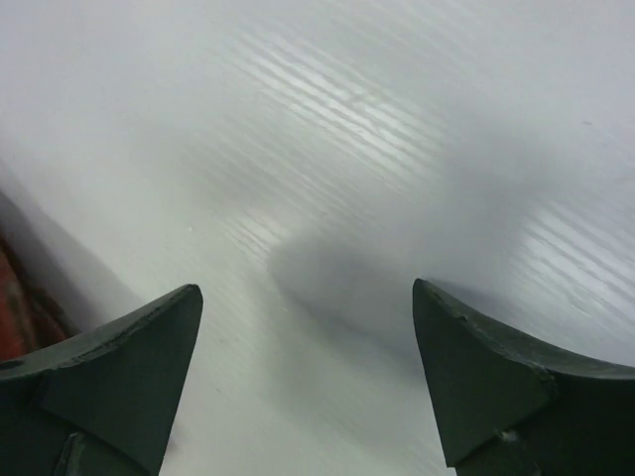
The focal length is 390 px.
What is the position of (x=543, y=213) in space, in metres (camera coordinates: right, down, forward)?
(0.083, -0.010, 0.135)

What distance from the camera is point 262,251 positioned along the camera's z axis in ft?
0.558

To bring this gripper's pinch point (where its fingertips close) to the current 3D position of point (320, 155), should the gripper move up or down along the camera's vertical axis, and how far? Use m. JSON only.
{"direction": "up", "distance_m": 0.055}

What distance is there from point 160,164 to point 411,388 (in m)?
0.150

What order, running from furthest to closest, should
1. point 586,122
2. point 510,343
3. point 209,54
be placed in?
point 209,54 > point 586,122 > point 510,343

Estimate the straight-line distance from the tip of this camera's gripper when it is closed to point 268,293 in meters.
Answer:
0.027

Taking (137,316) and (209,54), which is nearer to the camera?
(137,316)

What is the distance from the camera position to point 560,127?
0.130 metres

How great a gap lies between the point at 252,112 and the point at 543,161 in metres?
0.115

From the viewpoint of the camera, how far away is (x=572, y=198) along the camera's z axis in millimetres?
131

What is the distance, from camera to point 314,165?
159 mm

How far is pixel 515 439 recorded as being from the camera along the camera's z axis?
70mm

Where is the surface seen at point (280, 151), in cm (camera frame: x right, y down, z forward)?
(-1.3, -3.8, 16.3)

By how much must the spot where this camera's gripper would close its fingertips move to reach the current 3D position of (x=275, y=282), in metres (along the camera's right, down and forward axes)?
(-0.011, -0.002, 0.021)

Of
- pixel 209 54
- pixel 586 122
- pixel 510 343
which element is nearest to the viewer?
pixel 510 343

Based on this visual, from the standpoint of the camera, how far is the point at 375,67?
0.147m

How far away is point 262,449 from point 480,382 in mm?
133

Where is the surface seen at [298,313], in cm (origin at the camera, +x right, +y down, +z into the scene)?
(-0.6, 3.1, 16.8)

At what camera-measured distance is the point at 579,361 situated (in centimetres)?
7.1

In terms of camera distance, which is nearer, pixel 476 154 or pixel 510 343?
pixel 510 343

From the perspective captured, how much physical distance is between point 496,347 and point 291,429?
4.85 inches

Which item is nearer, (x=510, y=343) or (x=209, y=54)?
(x=510, y=343)

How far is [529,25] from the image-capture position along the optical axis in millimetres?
129

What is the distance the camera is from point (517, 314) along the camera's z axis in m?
0.141

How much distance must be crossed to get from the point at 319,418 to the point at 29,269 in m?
0.181

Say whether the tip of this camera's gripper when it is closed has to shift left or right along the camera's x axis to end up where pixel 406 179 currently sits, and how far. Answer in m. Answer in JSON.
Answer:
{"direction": "right", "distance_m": 0.042}

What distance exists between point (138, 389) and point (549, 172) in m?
0.146
